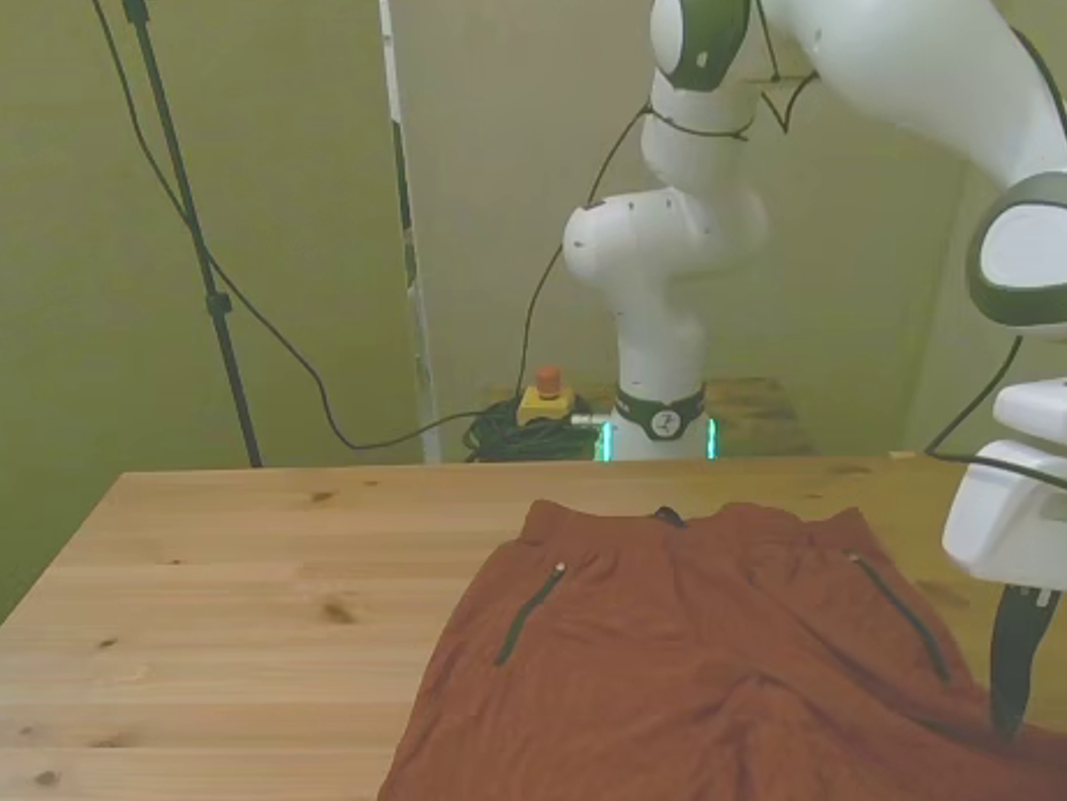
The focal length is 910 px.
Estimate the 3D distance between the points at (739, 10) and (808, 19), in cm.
8.6
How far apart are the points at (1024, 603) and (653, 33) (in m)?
0.555
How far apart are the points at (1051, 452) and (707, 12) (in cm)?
46.9
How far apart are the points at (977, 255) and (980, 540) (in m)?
0.175
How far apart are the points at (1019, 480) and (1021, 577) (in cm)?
5.9
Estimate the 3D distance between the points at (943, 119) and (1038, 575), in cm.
34.4
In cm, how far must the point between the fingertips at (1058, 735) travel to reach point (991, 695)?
4.6
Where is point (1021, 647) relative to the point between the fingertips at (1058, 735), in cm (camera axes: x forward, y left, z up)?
-3.0, 3.8, 5.6
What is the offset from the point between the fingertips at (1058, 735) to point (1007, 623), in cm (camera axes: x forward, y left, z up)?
-1.9, 4.0, 6.8
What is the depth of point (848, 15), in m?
0.611
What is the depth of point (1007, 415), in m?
0.489
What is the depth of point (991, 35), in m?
0.598
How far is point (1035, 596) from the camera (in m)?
0.499
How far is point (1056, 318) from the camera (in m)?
0.500
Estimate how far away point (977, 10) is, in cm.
59.0
